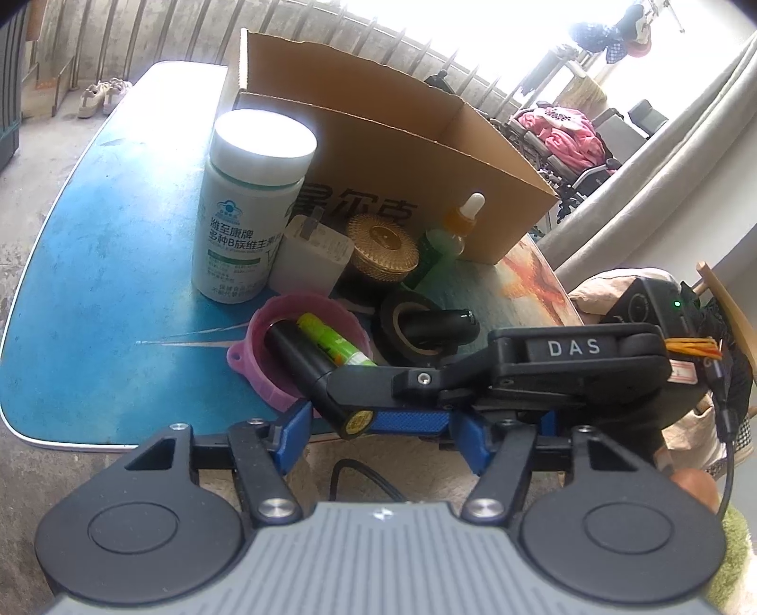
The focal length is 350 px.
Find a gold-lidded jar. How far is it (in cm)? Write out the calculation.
Pixel: (384, 255)
Endpoints: (350, 219), (406, 275)
Apparent span = sqrt((406 - 350)**2 + (275 - 219)**2) = 79 px
Real span ~ 5.6 cm
Depth = focal length * real span / apparent span = 350 * 5.6 / 79 = 24.8 cm
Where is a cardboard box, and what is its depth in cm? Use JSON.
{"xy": [403, 152], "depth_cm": 21.7}
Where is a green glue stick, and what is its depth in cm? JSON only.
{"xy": [340, 351], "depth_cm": 18.2}
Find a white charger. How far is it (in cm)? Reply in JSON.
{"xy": [313, 255], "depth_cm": 19.8}
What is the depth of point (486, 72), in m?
1.503
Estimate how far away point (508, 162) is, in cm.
36.8
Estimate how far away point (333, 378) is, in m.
0.133
